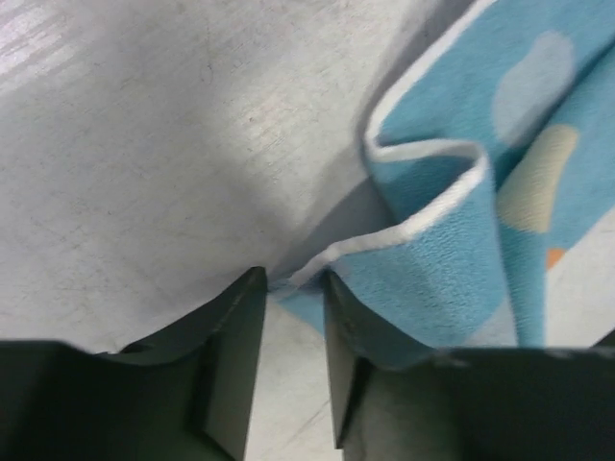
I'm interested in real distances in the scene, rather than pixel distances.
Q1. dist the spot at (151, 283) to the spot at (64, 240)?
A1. 3.1 cm

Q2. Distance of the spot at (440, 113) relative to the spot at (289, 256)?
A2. 8.1 cm

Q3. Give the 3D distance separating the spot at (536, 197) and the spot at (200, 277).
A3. 14.0 cm

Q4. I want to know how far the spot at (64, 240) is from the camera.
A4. 11.7 cm

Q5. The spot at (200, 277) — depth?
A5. 14.2 cm

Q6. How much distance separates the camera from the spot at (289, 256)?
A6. 15.3 cm

